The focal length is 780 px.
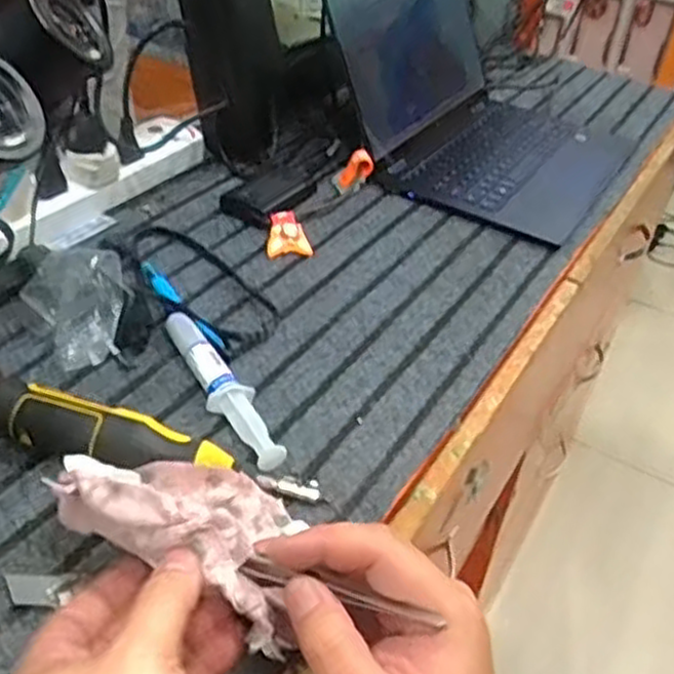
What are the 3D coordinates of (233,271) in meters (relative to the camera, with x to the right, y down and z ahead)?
(-0.088, -0.056, 0.670)

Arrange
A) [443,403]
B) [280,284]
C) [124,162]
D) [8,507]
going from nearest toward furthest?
[8,507], [443,403], [280,284], [124,162]

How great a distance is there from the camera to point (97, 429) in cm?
47.5

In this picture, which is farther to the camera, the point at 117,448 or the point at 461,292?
the point at 461,292

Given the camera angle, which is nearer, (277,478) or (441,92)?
(277,478)

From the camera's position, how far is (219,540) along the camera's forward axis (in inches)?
14.23

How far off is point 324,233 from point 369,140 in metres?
0.139

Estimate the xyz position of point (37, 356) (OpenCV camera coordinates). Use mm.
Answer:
(-214, 14, 568)

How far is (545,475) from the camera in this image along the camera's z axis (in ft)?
4.151

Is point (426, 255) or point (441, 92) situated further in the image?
point (441, 92)

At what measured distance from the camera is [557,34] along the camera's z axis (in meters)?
1.661

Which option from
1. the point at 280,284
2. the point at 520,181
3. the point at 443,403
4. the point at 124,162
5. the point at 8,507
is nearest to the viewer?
the point at 8,507

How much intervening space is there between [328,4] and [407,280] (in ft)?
0.950

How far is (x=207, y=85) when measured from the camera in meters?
0.770

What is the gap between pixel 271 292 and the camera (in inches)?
25.58

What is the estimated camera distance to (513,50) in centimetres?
118.5

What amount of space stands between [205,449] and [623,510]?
4.093 feet

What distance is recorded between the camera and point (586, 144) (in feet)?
3.075

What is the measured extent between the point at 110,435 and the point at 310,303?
221mm

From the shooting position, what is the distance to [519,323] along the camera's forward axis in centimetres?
65.8

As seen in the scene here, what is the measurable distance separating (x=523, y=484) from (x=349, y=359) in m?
0.737

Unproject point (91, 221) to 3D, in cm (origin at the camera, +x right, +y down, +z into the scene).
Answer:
(-21.9, -10.4, 70.4)

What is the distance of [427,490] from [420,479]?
0.010m
